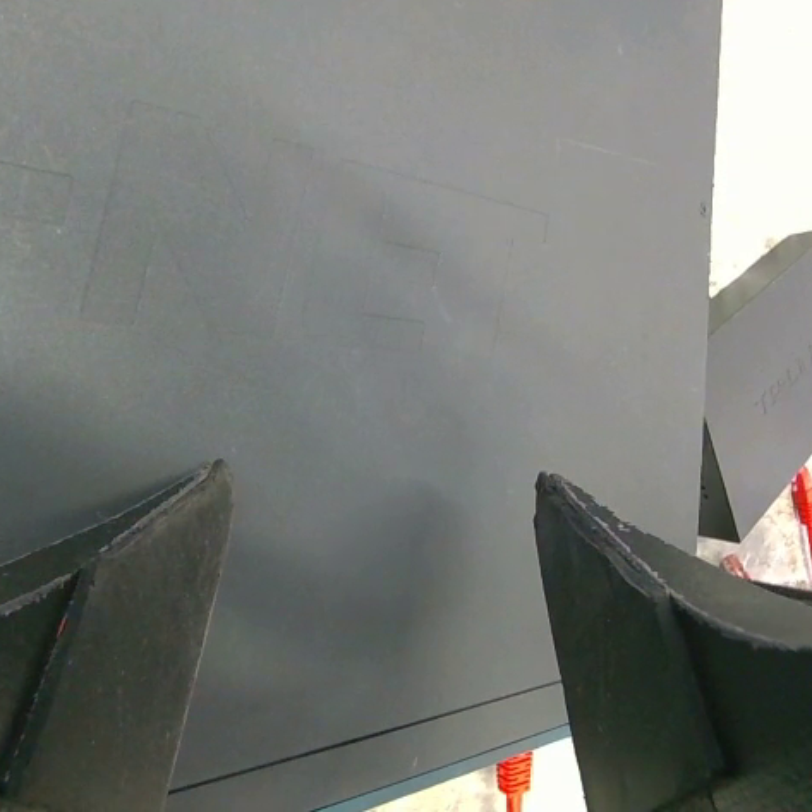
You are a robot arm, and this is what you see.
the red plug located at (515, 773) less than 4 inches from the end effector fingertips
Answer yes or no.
no
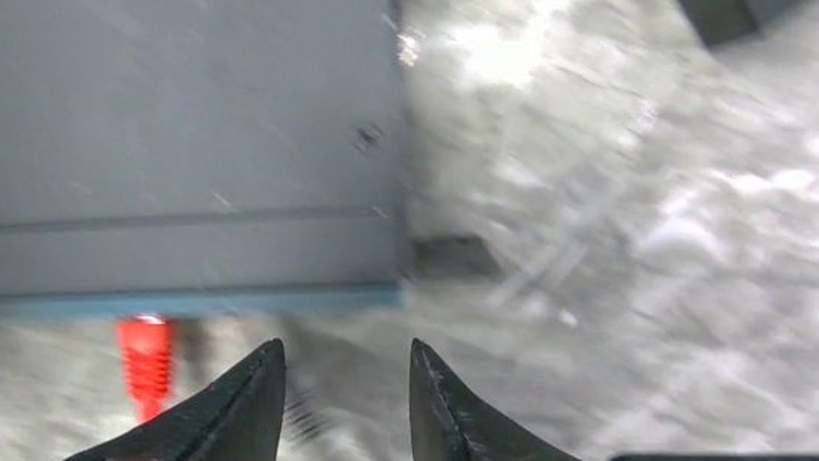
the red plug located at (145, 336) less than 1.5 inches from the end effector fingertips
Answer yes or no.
no
